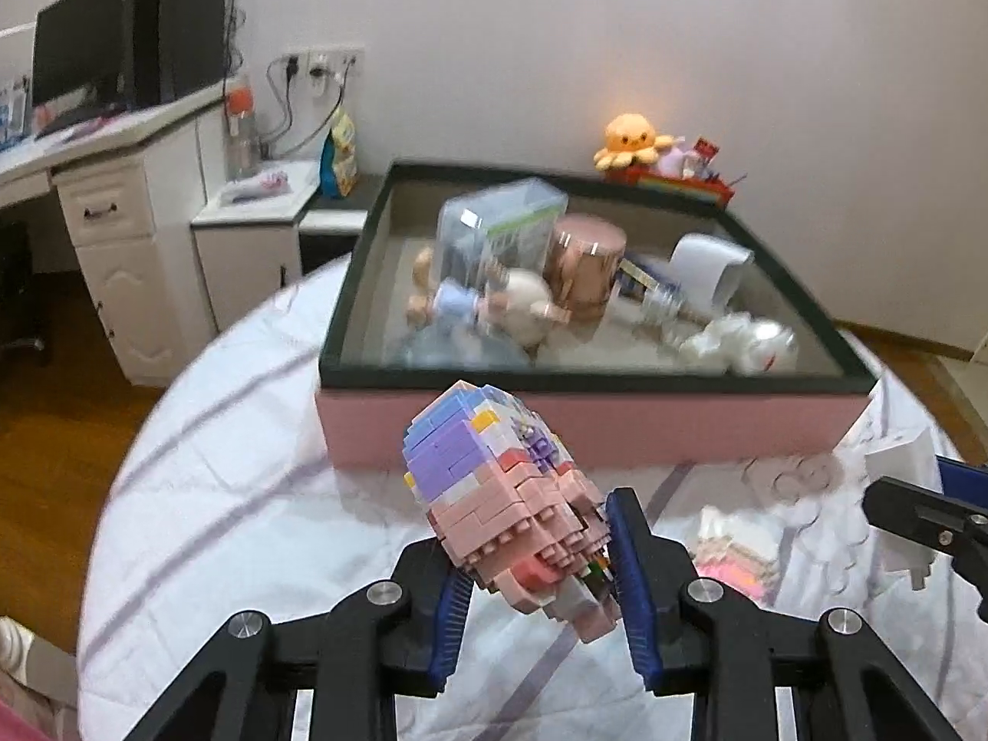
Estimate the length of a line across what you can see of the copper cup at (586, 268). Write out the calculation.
Physical size ≈ 4.2 cm
Opposite edges: (548, 256), (615, 278)
Size in the image = √((615 − 548)² + (278 − 256)²) = 71 px
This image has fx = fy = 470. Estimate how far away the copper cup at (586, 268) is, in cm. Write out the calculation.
Distance from the camera = focal length × physical size / size in the image = 470 × 4.2 / 71 = 27.8 cm
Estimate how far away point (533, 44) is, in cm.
103.9
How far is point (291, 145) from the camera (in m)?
1.111
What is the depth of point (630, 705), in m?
0.137
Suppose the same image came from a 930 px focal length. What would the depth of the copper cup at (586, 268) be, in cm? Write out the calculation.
Distance from the camera = focal length × physical size / size in the image = 930 × 4.2 / 71 = 55.0 cm
